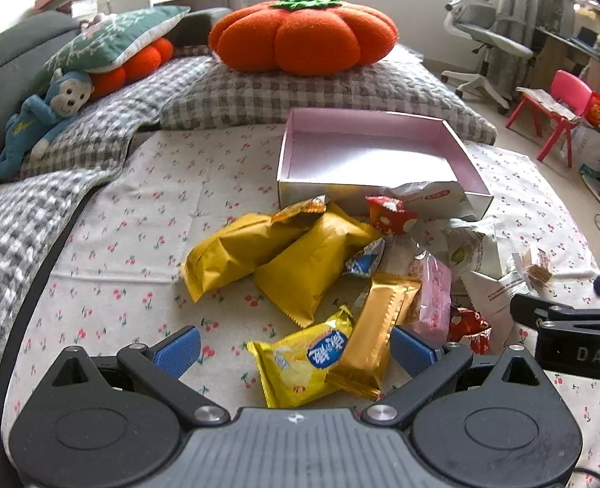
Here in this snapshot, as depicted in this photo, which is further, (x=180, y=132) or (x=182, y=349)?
(x=180, y=132)

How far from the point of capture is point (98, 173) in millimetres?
367

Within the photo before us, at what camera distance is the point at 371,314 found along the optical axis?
0.213 m

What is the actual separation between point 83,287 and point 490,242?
44.2cm

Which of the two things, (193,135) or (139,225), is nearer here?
(139,225)

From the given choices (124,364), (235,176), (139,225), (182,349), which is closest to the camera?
(124,364)

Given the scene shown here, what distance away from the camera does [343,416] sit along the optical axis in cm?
5.6

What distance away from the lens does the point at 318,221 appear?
27.1 cm

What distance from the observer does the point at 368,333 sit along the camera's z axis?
7.98 inches

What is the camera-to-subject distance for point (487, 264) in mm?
240

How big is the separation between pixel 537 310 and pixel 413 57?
2.405ft

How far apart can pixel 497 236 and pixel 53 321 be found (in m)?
0.543

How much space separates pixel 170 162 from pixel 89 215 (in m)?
0.154

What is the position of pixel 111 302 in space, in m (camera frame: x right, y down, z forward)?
(-0.201, 0.060, 0.261)

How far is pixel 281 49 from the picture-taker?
396 mm

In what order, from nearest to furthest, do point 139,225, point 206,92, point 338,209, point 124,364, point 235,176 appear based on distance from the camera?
point 124,364, point 338,209, point 139,225, point 235,176, point 206,92

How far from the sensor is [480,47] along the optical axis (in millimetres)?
1254

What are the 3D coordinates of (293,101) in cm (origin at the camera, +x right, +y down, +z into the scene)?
(-1.0, -24.4, 46.0)

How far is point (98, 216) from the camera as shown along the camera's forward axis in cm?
34.4

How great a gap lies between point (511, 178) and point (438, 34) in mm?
2105

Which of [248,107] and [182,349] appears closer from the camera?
[182,349]

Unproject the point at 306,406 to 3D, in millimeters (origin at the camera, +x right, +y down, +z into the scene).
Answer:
(5, 123, 198)

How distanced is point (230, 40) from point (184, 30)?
453mm
